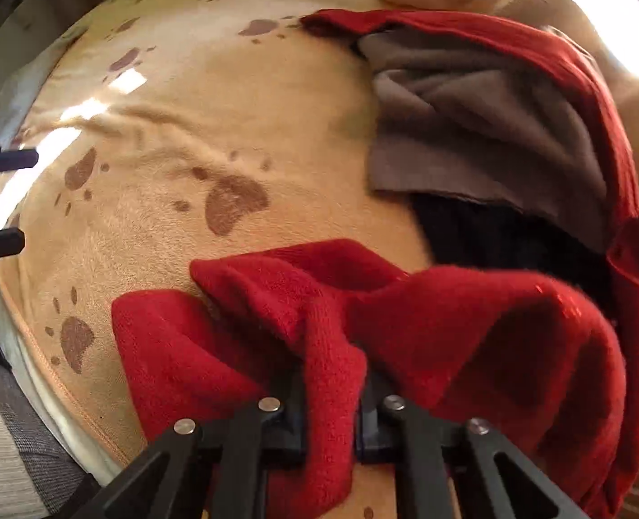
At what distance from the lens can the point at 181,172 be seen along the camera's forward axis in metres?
0.176

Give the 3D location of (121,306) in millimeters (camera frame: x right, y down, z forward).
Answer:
(-94, 20, 107)

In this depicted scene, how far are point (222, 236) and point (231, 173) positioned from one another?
4.5 centimetres

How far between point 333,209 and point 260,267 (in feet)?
0.228

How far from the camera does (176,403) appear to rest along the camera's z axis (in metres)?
0.092

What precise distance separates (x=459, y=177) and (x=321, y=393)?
0.510 ft

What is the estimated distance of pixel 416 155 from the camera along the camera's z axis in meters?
0.173

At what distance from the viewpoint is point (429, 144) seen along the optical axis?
17.2 cm

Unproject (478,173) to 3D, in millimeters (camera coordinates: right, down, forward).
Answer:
(105, -59, 159)

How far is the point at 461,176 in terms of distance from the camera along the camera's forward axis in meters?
0.161

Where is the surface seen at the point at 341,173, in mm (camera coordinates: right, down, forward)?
(14, -58, 182)

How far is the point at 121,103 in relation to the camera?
19.2 centimetres

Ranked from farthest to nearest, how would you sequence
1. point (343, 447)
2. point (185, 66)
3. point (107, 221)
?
1. point (185, 66)
2. point (107, 221)
3. point (343, 447)

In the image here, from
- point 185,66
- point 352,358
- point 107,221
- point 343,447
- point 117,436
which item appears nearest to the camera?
point 343,447

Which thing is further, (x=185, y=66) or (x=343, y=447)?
(x=185, y=66)

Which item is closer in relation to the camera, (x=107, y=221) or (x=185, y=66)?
(x=107, y=221)

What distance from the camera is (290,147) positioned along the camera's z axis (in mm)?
185

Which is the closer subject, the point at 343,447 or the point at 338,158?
the point at 343,447

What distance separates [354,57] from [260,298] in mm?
239

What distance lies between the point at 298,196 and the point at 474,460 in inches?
6.47

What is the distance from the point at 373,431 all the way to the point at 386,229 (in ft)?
0.421

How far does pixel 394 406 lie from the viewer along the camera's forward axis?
0.074 meters

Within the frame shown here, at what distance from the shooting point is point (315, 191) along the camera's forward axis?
0.582 ft
